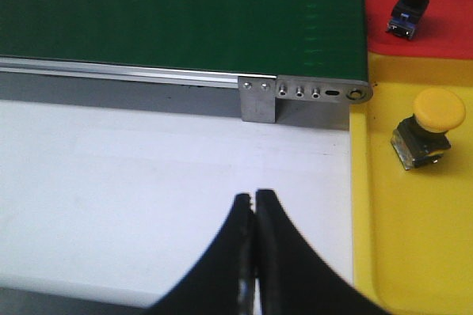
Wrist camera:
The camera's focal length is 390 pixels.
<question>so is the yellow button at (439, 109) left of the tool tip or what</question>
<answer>No</answer>
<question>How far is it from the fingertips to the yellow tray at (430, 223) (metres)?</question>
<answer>~0.259 metres</answer>
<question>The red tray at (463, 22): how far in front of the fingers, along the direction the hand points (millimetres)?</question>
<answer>~363 millimetres</answer>
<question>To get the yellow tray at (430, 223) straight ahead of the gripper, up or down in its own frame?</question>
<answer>Down</answer>
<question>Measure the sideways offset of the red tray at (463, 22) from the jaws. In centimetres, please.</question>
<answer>Right 23.8 centimetres</answer>
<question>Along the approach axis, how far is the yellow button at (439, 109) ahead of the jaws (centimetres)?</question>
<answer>~18.2 centimetres</answer>
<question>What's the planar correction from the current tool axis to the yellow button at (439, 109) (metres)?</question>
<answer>Right 0.137 metres / down 0.029 metres</answer>
